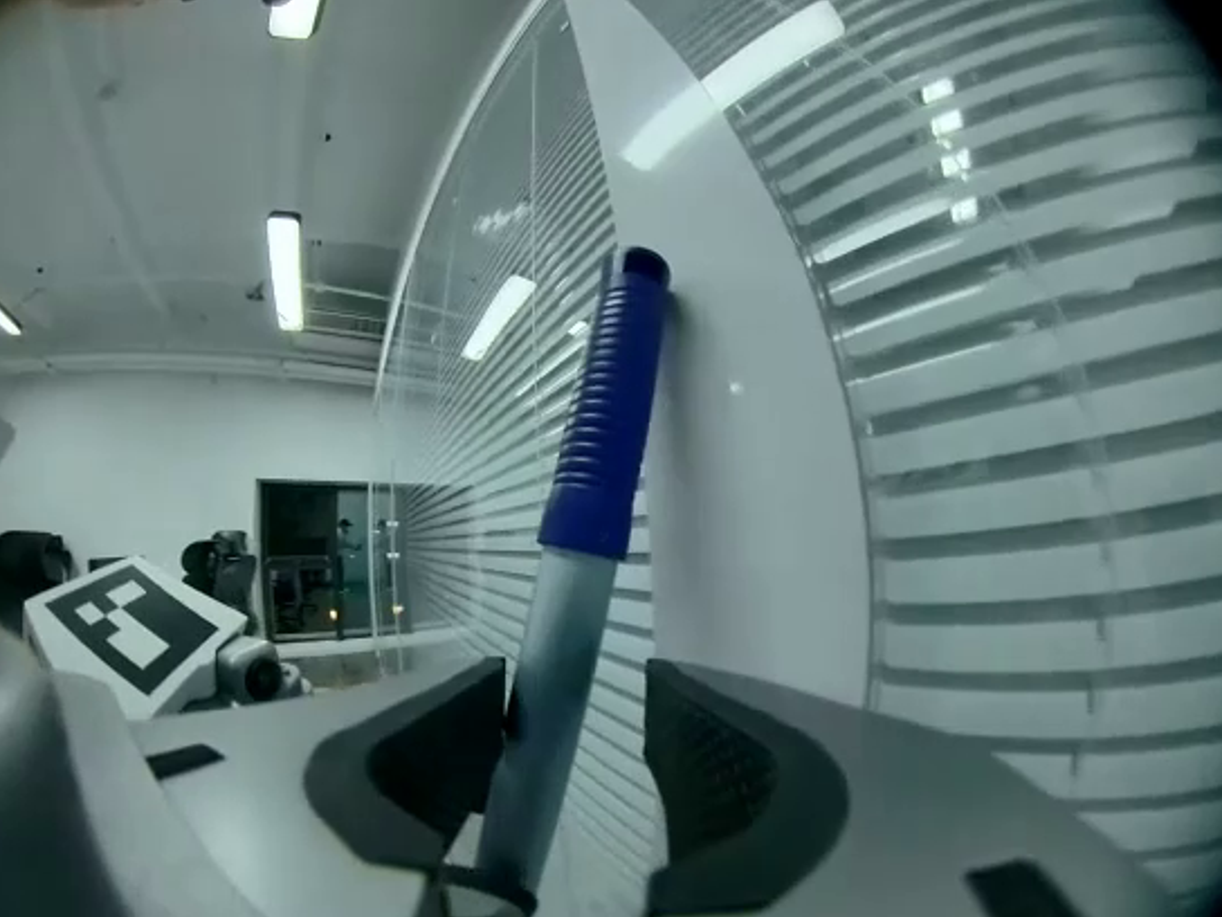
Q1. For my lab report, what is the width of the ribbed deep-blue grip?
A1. It's about 1.0 inches across.

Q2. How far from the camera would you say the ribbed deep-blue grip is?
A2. Somewhere near 4.0 inches.

